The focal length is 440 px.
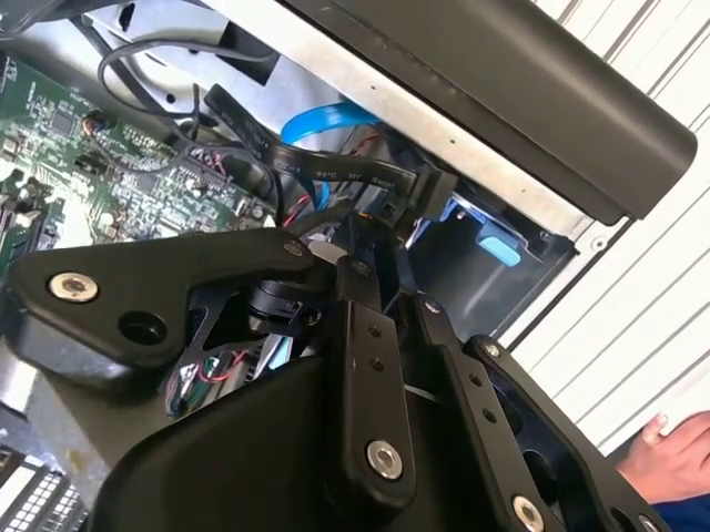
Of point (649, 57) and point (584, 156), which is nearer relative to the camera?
point (584, 156)

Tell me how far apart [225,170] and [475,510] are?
257 millimetres

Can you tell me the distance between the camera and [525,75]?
124 millimetres

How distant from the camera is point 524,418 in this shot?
0.11 metres

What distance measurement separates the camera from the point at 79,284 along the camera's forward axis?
0.237 feet

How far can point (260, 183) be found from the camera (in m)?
0.29

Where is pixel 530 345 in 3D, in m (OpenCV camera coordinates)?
(0.149, 0.068, 0.367)

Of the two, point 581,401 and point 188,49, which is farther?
point 581,401

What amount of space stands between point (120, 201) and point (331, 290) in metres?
0.24

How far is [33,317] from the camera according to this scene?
64 millimetres

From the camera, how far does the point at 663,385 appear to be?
38.2 cm

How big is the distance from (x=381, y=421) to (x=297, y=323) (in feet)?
0.15

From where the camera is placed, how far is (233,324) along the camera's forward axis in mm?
106

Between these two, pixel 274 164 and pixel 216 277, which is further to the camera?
pixel 274 164

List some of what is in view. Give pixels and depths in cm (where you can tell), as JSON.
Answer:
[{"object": "flat black wire", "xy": [323, 166]}, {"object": "black connector", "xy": [429, 196], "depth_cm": 12.3}]

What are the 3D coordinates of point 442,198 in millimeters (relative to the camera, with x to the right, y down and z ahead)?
(25, -18, 124)

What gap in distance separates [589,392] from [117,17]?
0.43m

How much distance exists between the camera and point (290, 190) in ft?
0.94
